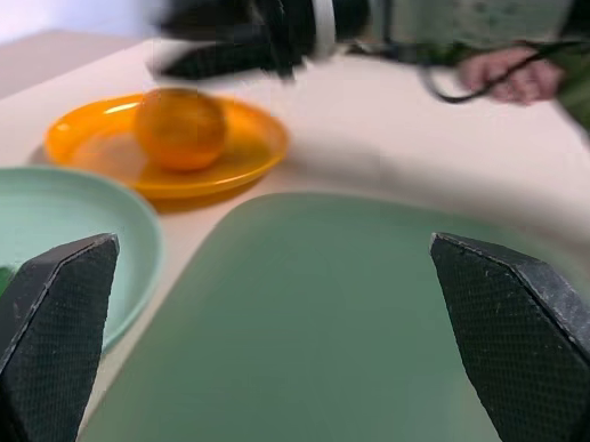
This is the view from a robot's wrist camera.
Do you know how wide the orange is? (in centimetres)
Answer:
approximately 6.8 centimeters
